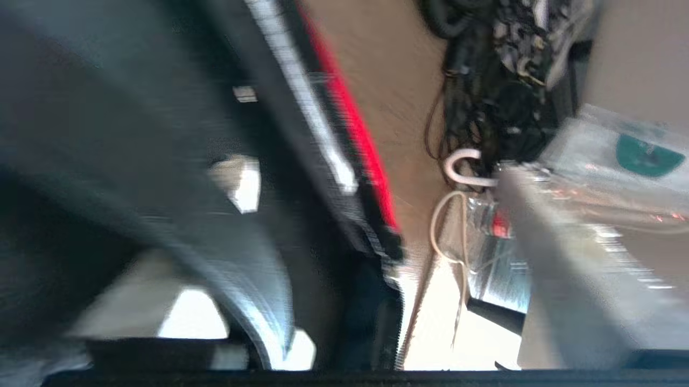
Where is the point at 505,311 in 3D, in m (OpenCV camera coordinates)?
(0.330, 0.245, 0.710)

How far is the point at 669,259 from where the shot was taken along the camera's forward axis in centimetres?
50.2

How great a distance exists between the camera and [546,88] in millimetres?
679

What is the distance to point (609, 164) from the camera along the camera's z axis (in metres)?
0.47

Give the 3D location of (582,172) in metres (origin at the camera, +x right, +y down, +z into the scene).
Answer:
(0.331, -0.029, 0.479)

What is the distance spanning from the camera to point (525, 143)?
0.70m

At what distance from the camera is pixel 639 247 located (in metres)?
0.52

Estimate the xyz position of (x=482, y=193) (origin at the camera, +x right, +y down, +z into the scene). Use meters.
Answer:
(0.242, 0.000, 0.613)

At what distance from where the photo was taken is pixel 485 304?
29.10 inches

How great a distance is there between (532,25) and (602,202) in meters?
0.32

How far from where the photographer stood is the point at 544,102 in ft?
2.25

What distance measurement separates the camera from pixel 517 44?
561mm

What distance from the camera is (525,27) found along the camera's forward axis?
56.9cm
